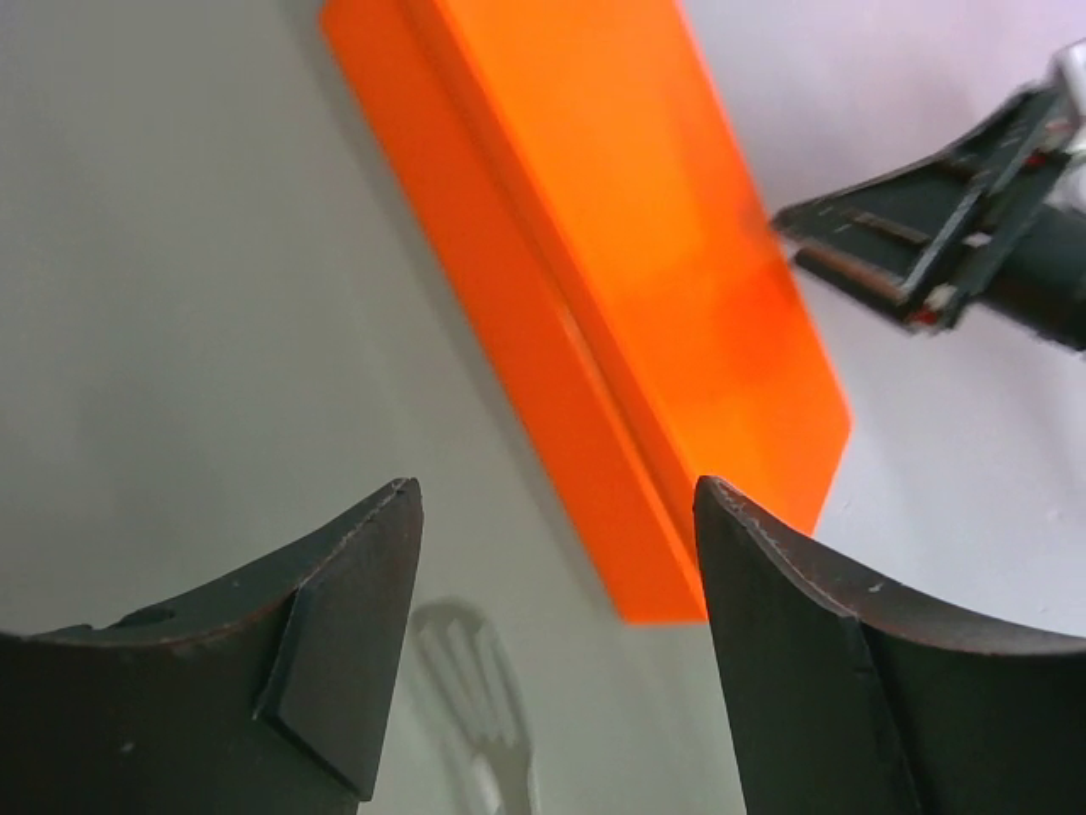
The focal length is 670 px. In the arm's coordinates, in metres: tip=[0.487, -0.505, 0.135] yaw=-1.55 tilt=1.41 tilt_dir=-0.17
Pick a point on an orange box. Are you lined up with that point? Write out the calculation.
Orange box: pixel (552, 131)
Where the gripper would land, going straight down: (314, 562)
Offset right in the image ≈ 0.025 m
Offset up in the image ≈ 0.155 m
Image right, in the arm's axes = (cos(yaw), sin(yaw)) = (cos(-1.55), sin(-1.55)) = (0.021, -1.000)
Image up, in the arm's axes = (-sin(yaw), cos(yaw)) = (1.000, 0.021)
Move = offset right × image right + offset up × image up = 0.025 × (0.021, -1.000) + 0.155 × (1.000, 0.021) = (0.156, -0.022) m
Target = tip + move = (0.487, -0.505) + (0.156, -0.022) = (0.643, -0.527) m
Distance to move = √(0.156² + (-0.022)²) = 0.158 m
Lined up (within 0.02 m)? 0.158 ≥ 0.02, so no
